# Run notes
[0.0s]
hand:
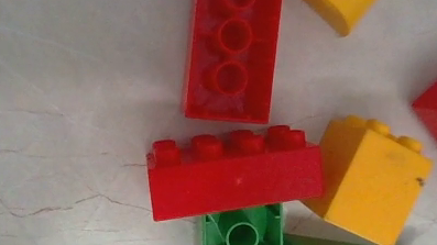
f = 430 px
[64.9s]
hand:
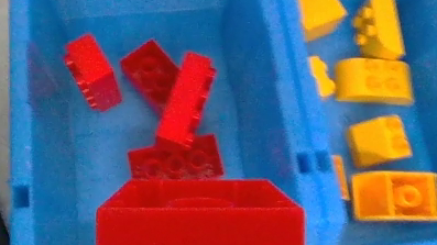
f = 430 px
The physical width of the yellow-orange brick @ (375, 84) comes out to 3.5 cm.
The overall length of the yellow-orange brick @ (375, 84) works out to 5.8 cm.
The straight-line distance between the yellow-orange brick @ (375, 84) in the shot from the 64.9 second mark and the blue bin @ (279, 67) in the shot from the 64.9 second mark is 14.1 cm.
